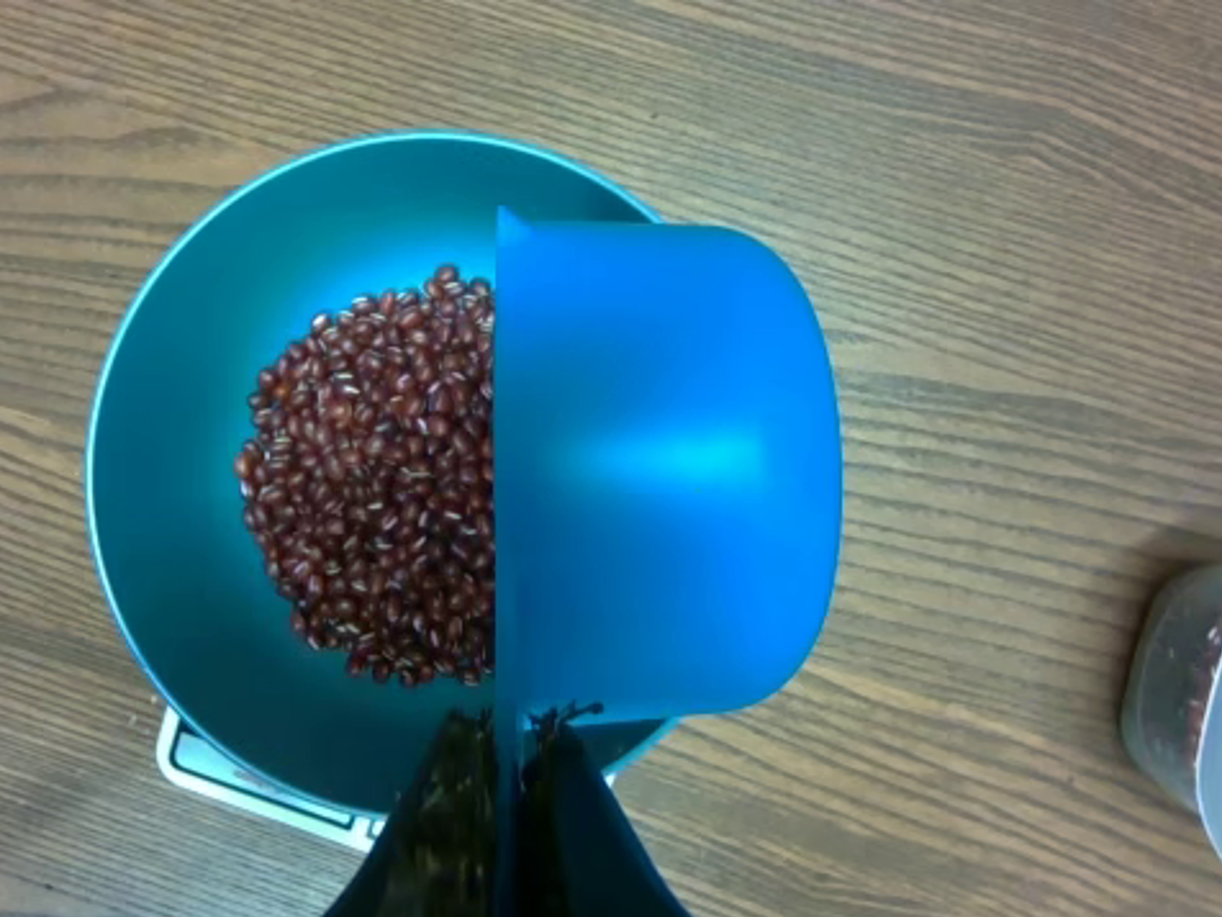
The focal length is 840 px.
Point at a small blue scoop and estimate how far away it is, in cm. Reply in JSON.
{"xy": [681, 653], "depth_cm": 9.5}
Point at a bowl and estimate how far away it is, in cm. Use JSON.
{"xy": [373, 209], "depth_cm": 22.8}
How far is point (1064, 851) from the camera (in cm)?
29.9
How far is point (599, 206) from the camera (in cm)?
20.5
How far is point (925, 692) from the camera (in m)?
0.300
